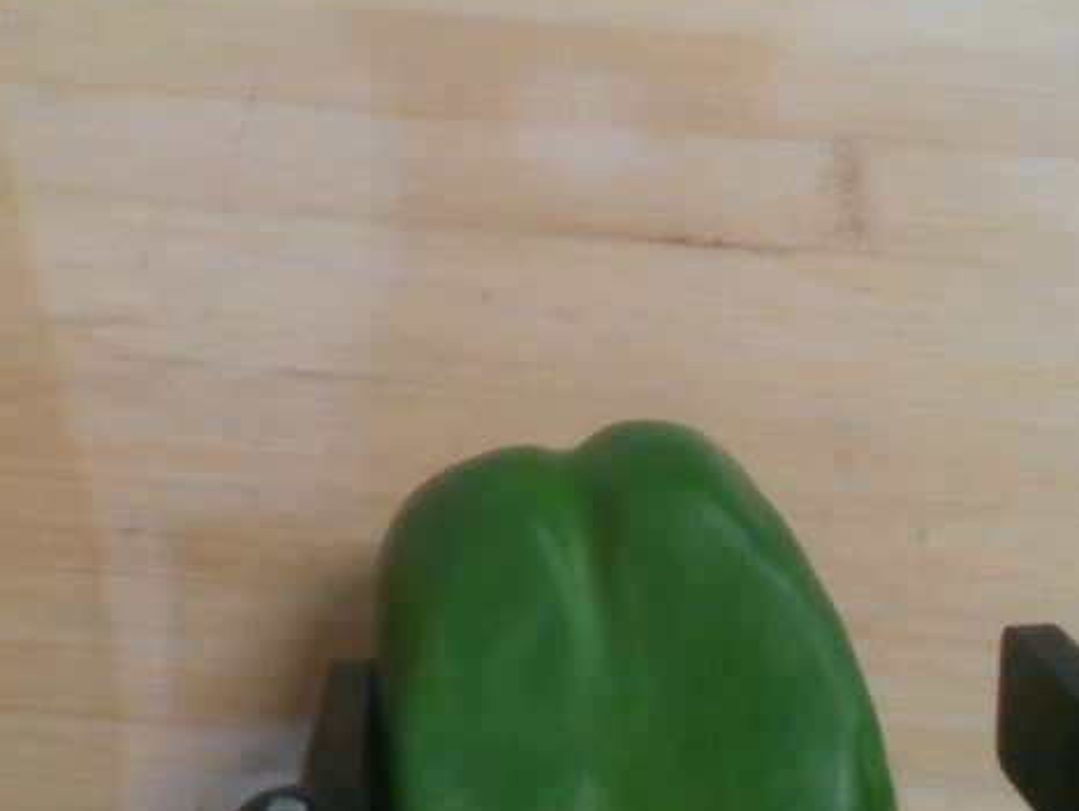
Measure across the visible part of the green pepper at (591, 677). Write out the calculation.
Real size ~ 5.8 cm
Opposite edges: (382, 698), (852, 651)
Size in the image = sqrt((852 - 382)**2 + (698 - 651)**2) = 472 px
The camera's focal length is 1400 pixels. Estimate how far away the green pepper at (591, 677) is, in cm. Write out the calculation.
Depth = focal length * real size / size in the image = 1400 * 5.8 / 472 = 17.2 cm
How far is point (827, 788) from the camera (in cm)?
16.4
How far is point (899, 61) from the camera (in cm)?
27.5
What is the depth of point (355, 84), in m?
0.272
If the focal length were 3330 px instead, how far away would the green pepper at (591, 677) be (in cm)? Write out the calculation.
Depth = focal length * real size / size in the image = 3330 * 5.8 / 472 = 40.9 cm
